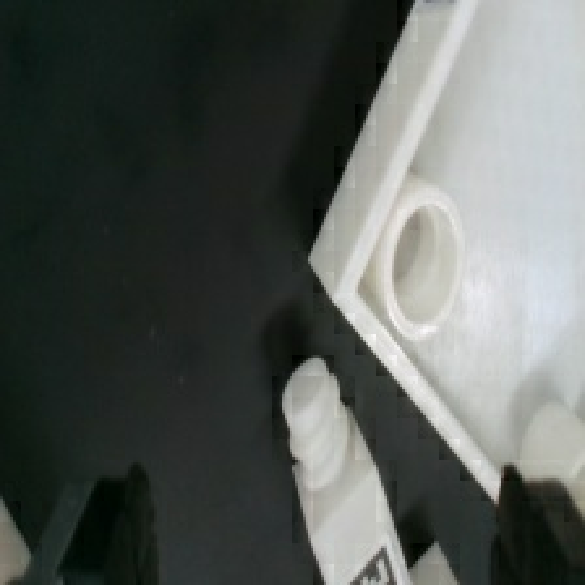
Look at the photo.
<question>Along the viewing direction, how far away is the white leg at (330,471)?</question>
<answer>The white leg at (330,471) lies at roughly 161 mm from the camera.</answer>
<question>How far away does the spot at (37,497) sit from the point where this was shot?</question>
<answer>Relative to the camera, the spot at (37,497) sits at a depth of 158 mm.</answer>
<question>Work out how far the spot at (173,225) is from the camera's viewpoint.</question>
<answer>Measured from the camera, the spot at (173,225) is 154 mm away.</answer>
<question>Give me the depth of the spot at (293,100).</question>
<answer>The camera's distance to the spot at (293,100) comes out to 157 mm.</answer>
